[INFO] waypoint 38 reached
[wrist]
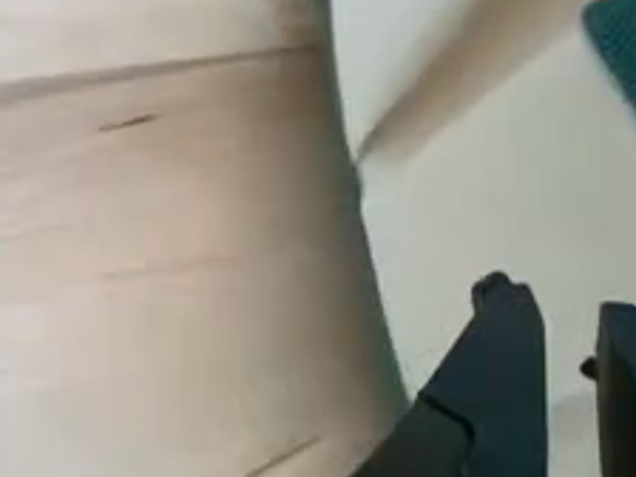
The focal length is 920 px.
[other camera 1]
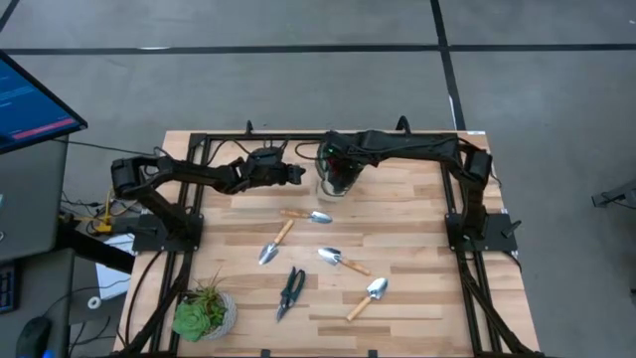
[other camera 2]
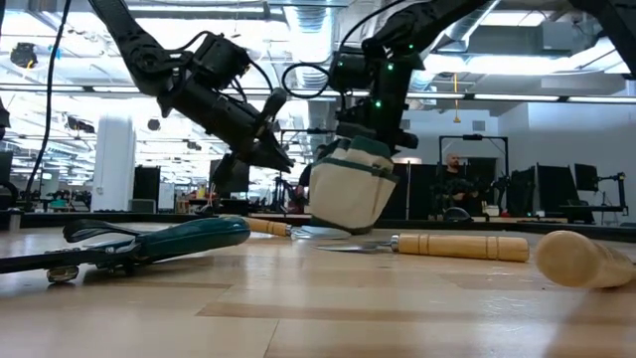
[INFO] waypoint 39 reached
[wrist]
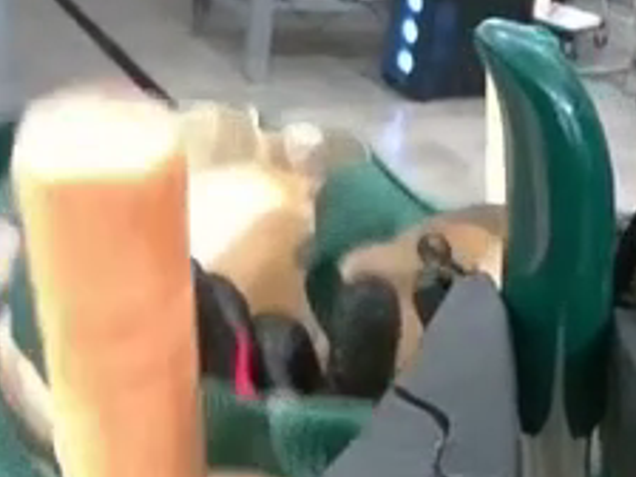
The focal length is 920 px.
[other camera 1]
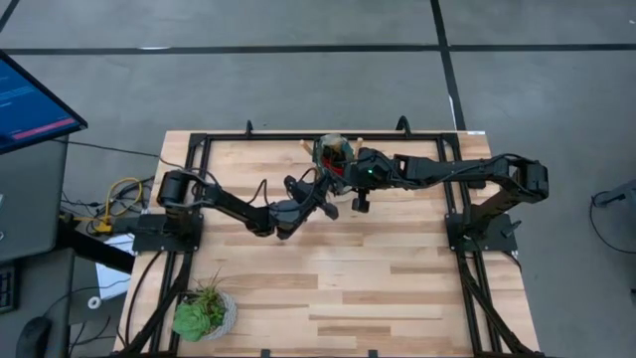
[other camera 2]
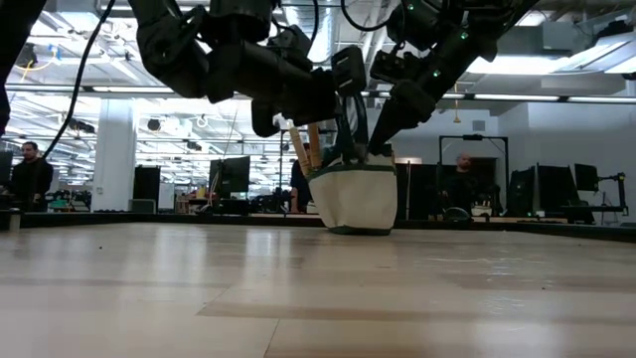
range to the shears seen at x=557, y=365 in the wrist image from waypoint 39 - 0.084 m.
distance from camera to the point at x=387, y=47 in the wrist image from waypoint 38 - 0.173 m.
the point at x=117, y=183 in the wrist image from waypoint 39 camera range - 0.109 m.
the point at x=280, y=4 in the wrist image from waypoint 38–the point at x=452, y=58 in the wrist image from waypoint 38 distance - 0.095 m.
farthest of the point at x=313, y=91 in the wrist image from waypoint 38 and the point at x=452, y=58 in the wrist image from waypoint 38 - The point at x=313, y=91 in the wrist image from waypoint 38.
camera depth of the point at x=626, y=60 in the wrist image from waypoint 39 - 4.166 m.
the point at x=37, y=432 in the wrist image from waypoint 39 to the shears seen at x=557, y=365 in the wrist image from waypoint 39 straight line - 0.127 m.
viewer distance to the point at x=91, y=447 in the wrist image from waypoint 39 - 0.125 m.
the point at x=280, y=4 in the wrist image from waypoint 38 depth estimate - 0.244 m.
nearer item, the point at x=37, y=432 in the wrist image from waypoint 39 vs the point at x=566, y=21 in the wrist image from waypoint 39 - The point at x=37, y=432 in the wrist image from waypoint 39.
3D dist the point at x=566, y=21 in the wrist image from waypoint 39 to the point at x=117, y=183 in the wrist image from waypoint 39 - 4.358 m.
